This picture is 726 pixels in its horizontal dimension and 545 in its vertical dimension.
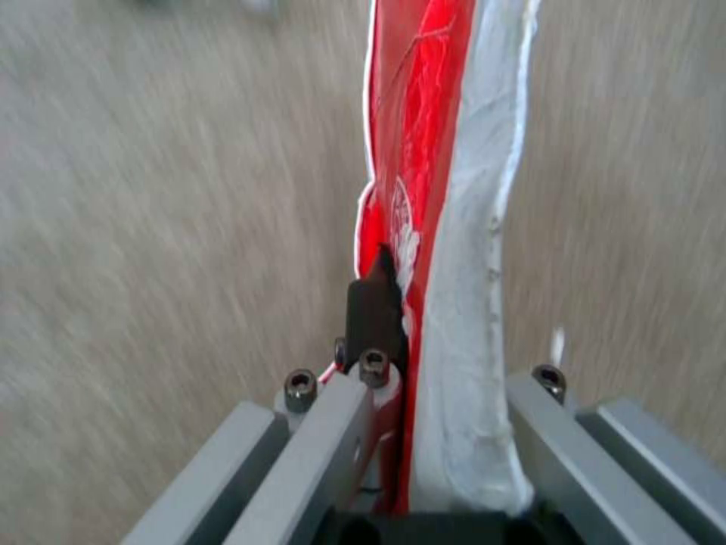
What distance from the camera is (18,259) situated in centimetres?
21.1

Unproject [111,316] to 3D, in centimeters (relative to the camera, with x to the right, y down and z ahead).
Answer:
(-13.5, 1.7, 19.4)

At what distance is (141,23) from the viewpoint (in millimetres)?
265

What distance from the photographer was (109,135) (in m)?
0.233

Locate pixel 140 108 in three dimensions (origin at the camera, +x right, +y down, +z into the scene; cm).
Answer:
(-14.7, -8.1, 23.8)

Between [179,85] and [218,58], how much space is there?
0.094 ft

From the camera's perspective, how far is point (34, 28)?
0.904 ft

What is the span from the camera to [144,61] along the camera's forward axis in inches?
9.93

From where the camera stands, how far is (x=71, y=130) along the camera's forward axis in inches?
9.40

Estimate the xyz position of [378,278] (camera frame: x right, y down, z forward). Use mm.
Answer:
(5, 1, 126)

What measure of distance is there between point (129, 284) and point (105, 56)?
0.146 m

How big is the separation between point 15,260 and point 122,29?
14.2 cm

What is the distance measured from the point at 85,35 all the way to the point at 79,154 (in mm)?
86

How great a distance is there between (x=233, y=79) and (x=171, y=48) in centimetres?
5.6

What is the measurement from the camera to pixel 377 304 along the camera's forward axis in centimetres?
11.8

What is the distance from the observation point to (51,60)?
0.862 ft

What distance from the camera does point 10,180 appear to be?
230mm
